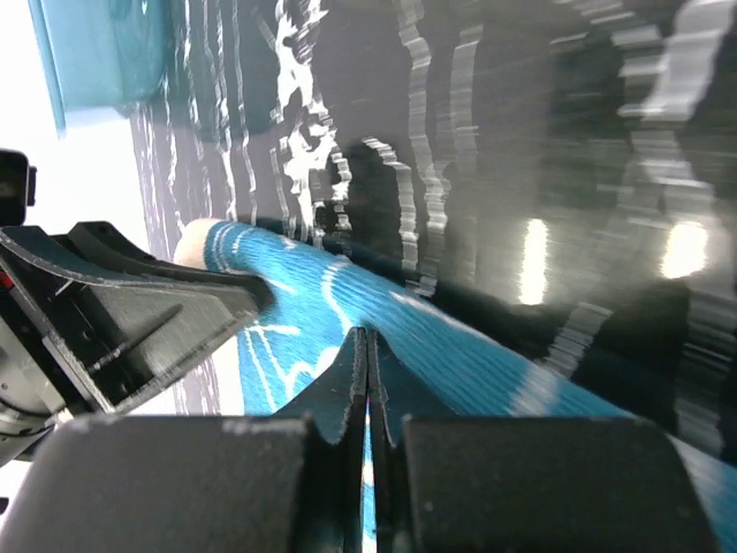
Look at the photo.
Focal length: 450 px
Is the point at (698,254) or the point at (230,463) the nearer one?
The point at (230,463).
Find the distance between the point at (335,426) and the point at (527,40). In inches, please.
3.3 inches.
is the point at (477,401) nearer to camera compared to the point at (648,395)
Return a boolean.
False
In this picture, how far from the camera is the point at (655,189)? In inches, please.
3.0 inches.
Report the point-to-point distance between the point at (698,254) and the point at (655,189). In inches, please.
0.5 inches.
